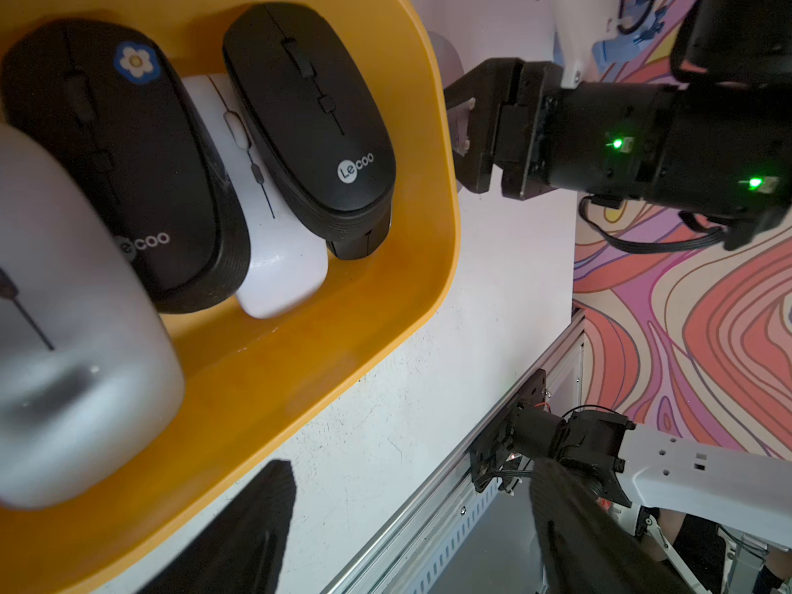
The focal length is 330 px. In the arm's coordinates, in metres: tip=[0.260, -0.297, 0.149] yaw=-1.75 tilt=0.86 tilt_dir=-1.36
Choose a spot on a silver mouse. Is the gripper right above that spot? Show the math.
Silver mouse: pixel (60, 378)
Going straight down, the gripper lands at: (251, 370)
Offset right in the image ≈ -0.065 m
Offset up in the image ≈ 0.028 m (measured in the arm's xy plane; from this camera angle, the point appears below the landing spot)
Image right, in the arm's axes = (cos(yaw), sin(yaw)) = (cos(-1.75), sin(-1.75)) = (-0.178, -0.984)
Image up, in the arm's axes = (-sin(yaw), cos(yaw)) = (0.984, -0.178)
Move = offset right · image right + offset up · image up = -0.065 · (-0.178, -0.984) + 0.028 · (0.984, -0.178) = (0.039, 0.059) m
New position = tip + move = (0.260, -0.297) + (0.039, 0.059) = (0.299, -0.238) m
Distance to move = √(0.039² + 0.059²) = 0.071 m
Lined up (within 0.02 m)? 0.071 ≥ 0.02, so no
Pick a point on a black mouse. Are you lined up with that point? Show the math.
Black mouse: pixel (93, 91)
Going straight down, the gripper lands at: (251, 370)
Offset right in the image ≈ -0.046 m
Offset up in the image ≈ 0.108 m
Image right, in the arm's axes = (cos(yaw), sin(yaw)) = (cos(-1.75), sin(-1.75)) = (-0.178, -0.984)
Image up, in the arm's axes = (-sin(yaw), cos(yaw)) = (0.984, -0.178)
Move = offset right · image right + offset up · image up = -0.046 · (-0.178, -0.984) + 0.108 · (0.984, -0.178) = (0.114, 0.026) m
New position = tip + move = (0.260, -0.297) + (0.114, 0.026) = (0.374, -0.271) m
Distance to move = √(0.114² + 0.026²) = 0.117 m
Lined up (within 0.02 m)? 0.117 ≥ 0.02, so no
